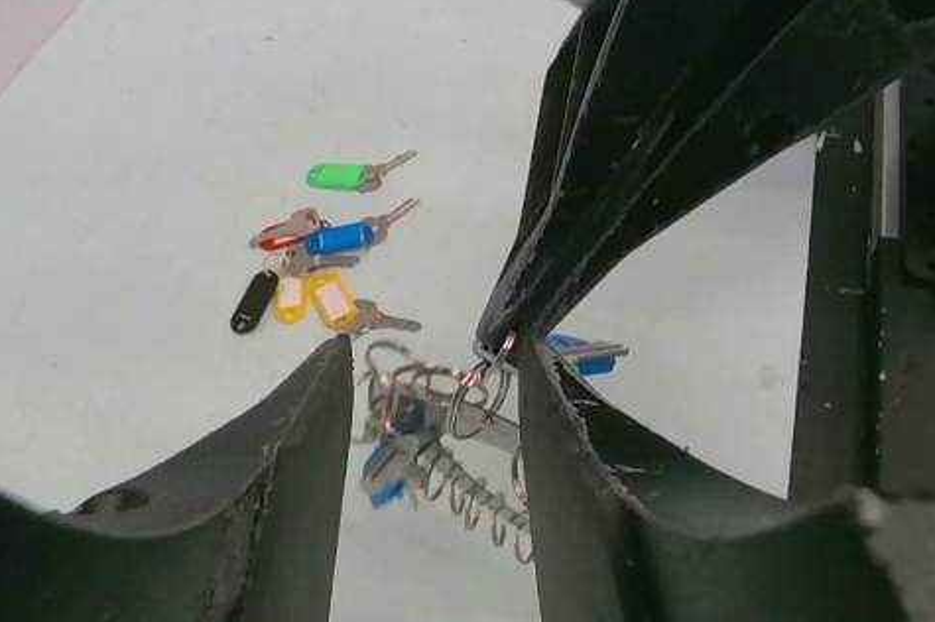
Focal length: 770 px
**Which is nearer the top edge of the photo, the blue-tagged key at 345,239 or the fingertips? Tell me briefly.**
The blue-tagged key at 345,239 is closer to the top edge than the fingertips.

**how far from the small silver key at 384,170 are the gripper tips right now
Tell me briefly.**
It's 43.8 cm.

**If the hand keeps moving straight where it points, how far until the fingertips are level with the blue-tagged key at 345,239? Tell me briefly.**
Roughly 27.2 cm.

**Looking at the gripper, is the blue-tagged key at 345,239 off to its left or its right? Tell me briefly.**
Left, I think.

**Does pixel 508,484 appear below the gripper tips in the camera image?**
Yes.

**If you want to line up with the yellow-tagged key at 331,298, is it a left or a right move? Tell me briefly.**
The answer is left.

